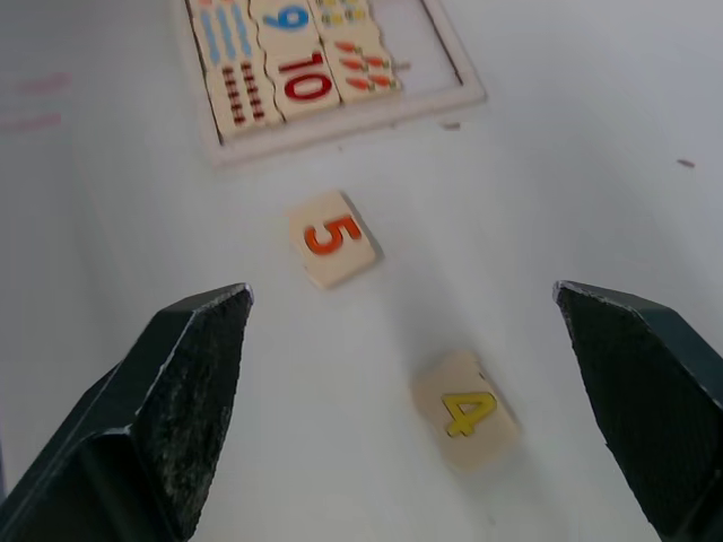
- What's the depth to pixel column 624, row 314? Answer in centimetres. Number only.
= 7.8
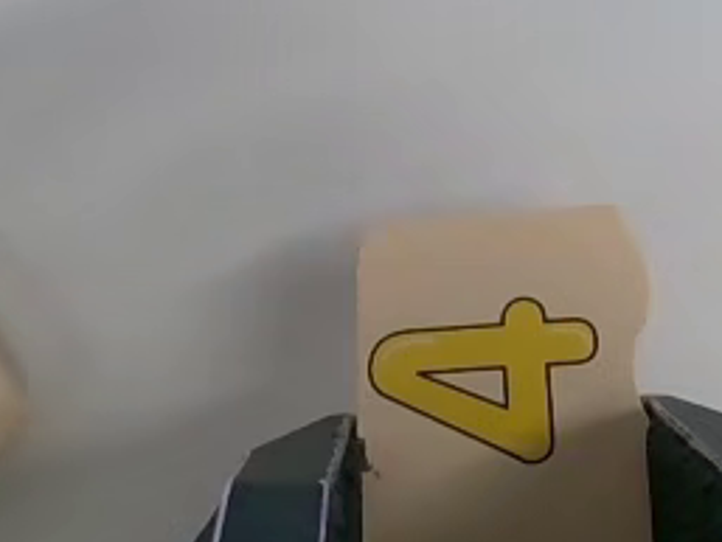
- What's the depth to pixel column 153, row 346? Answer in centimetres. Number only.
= 13.8
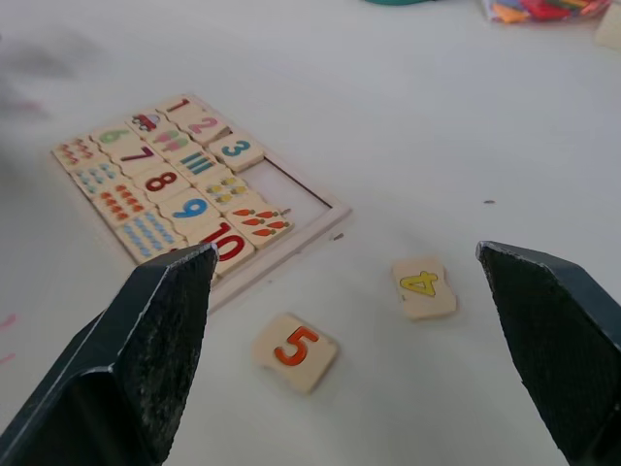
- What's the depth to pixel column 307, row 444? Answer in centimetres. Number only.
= 15.9
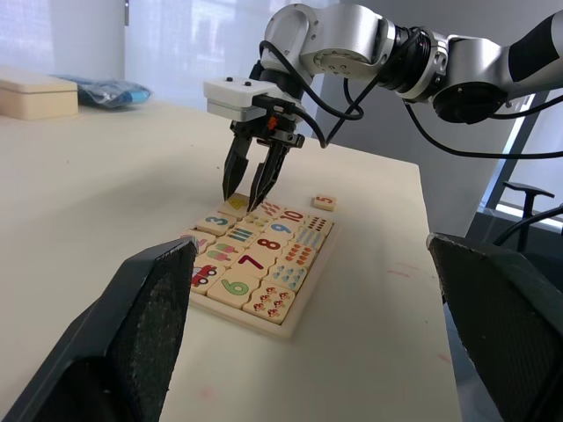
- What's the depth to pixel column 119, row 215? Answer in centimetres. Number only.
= 31.5
